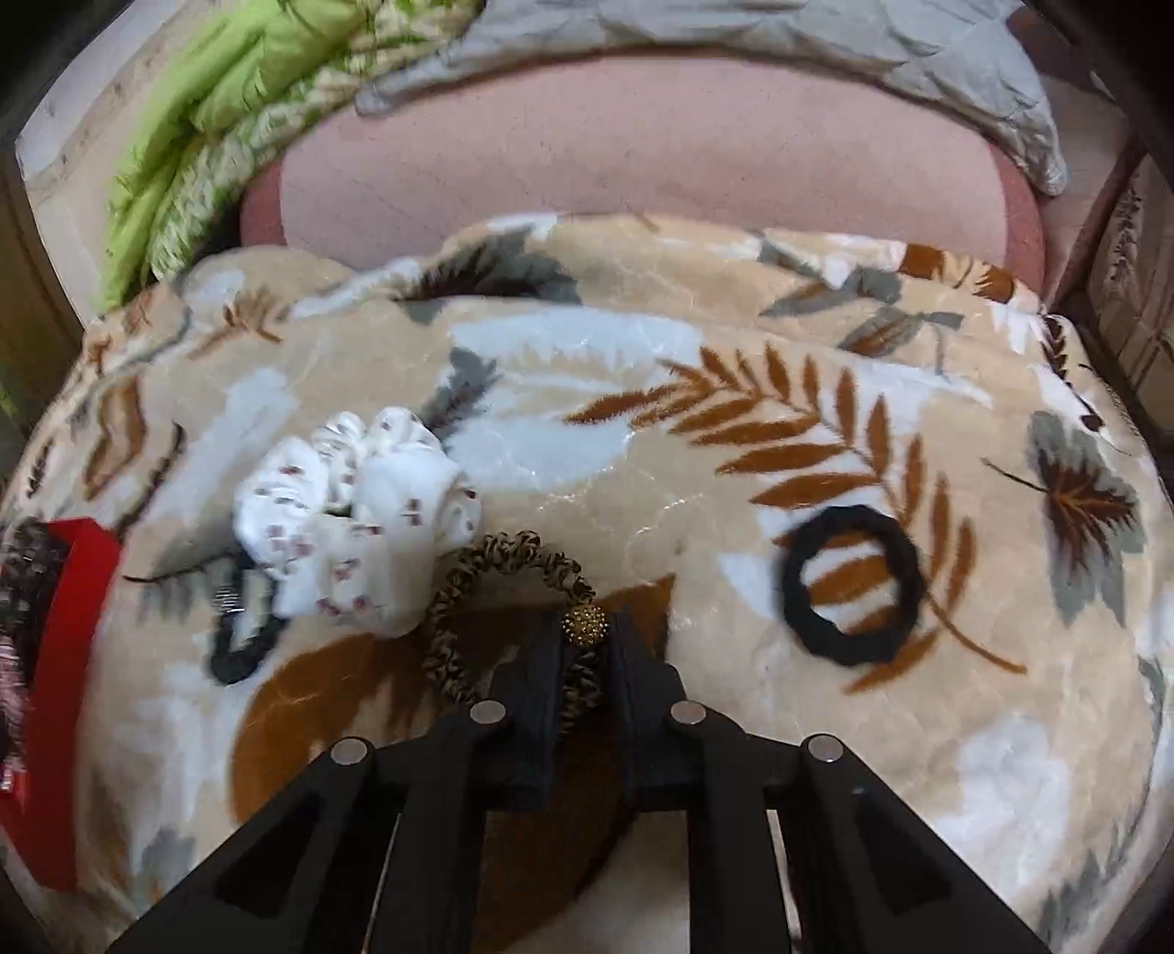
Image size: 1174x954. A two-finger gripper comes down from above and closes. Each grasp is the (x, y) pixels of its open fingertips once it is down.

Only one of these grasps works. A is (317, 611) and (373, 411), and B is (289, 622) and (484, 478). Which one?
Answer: B

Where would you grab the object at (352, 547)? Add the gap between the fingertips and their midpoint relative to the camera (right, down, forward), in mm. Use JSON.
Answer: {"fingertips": [[287, 620], [462, 447]], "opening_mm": 90, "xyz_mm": [-72, 8, 145]}

